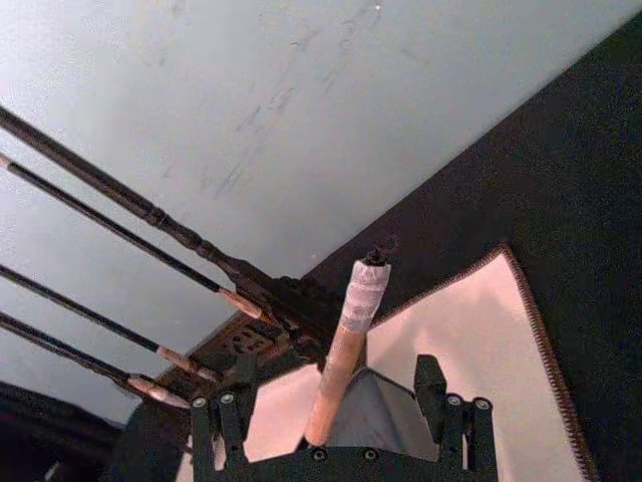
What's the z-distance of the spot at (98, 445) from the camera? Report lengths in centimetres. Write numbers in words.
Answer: Ninety-six centimetres
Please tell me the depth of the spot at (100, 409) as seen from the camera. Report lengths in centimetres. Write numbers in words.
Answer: Ninety-six centimetres
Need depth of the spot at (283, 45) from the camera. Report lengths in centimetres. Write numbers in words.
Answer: Thirty-five centimetres
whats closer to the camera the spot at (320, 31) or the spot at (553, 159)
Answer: The spot at (553, 159)
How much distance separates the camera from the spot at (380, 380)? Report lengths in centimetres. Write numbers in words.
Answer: Twenty-five centimetres
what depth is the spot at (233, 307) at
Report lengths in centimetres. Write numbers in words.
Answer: Sixty-two centimetres
